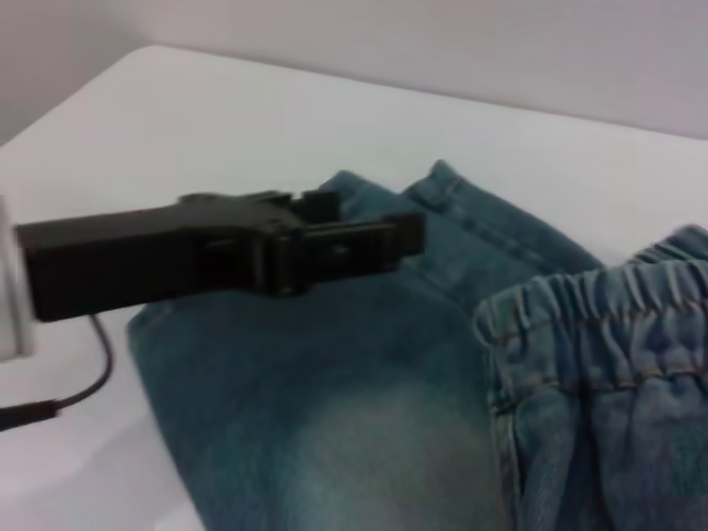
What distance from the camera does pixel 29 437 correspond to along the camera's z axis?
1.147ft

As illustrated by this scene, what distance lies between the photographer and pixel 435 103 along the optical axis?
0.447 m

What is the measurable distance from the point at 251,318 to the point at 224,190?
0.128 meters

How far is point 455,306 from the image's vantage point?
32.6 centimetres

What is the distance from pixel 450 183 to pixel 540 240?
68 millimetres

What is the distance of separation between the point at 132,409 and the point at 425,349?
0.153 m

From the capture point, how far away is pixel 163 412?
0.333 m

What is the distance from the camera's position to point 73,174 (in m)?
0.522

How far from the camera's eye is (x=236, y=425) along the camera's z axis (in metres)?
0.312

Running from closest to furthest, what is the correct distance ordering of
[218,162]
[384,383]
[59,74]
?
[384,383] < [218,162] < [59,74]

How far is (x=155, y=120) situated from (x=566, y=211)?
0.346m

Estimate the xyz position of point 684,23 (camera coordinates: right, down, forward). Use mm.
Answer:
(152, -115, 318)

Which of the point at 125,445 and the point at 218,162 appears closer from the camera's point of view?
the point at 125,445

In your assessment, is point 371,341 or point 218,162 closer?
point 371,341

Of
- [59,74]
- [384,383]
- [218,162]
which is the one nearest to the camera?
[384,383]

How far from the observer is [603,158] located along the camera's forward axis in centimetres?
36.9

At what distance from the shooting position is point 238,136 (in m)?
0.489

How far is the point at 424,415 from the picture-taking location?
29.0cm

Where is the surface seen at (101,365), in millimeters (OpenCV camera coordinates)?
(-143, 54, 371)

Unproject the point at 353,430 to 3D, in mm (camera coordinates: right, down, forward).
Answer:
(-3, 71, 292)

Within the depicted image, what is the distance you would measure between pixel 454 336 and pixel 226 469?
11.9cm

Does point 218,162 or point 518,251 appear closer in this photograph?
point 518,251

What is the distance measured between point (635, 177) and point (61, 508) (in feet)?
1.072
